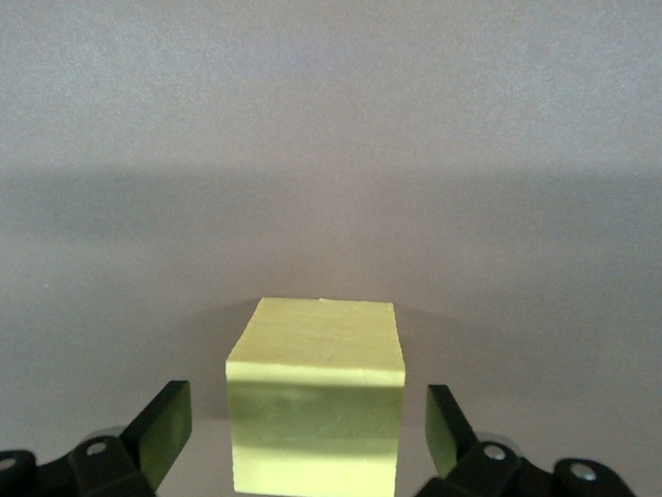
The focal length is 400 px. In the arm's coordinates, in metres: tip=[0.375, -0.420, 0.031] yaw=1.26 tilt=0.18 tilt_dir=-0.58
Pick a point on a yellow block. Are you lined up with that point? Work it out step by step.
Yellow block: at (316, 393)
Spot straight below the gripper: (309, 404)
Offset right in the image ≈ 0.006 m
Offset up in the image ≈ 0.021 m
Image right, in the arm's axes = (cos(yaw), sin(yaw)) = (cos(1.26), sin(1.26)) = (0.306, 0.952)
Image up, in the arm's axes = (-sin(yaw), cos(yaw)) = (-0.952, 0.306)
Move = offset right × image right + offset up × image up = 0.006 × (0.306, 0.952) + 0.021 × (-0.952, 0.306) = (-0.018, 0.012) m
Goal = tip + move = (0.375, -0.420) + (-0.018, 0.012) = (0.357, -0.408) m
Distance to move = √((-0.018)² + 0.012²) = 0.022 m
Lined up (within 0.02 m)? 0.022 ≥ 0.02, so no
